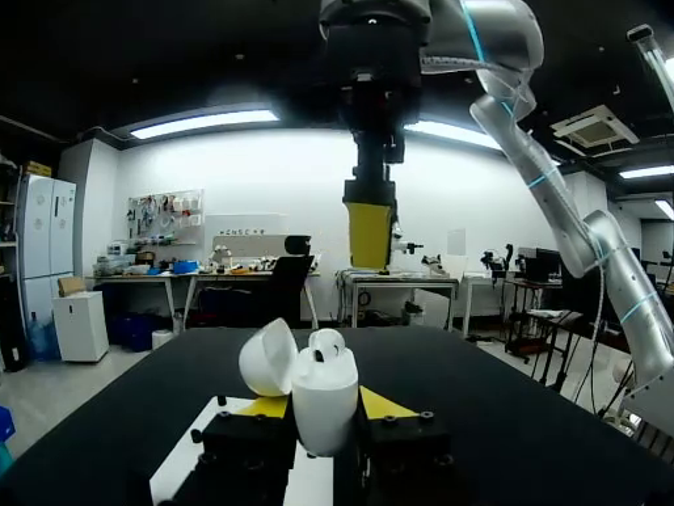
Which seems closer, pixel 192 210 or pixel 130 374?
pixel 130 374

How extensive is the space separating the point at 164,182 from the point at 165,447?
3.571m

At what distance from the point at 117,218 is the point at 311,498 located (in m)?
4.038

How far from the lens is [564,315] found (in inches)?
31.37

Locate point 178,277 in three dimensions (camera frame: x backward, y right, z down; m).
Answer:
(-2.480, -1.602, 0.209)

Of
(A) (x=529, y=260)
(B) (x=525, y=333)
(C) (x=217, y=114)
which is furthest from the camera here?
(B) (x=525, y=333)

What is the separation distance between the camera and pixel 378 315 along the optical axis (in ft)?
9.562

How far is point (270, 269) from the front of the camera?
2.735m

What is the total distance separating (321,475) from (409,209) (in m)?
3.233

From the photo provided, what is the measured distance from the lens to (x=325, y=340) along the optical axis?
0.111 metres

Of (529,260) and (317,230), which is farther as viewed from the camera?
(317,230)

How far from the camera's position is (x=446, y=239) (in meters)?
3.229

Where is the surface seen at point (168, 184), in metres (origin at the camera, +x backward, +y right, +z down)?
(-2.942, -2.087, -0.925)

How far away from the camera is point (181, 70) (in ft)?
7.454

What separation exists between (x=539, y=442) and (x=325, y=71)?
0.403 metres

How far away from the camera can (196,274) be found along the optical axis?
2.488m

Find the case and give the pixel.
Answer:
[324, 400]

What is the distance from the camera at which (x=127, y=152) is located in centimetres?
290.2
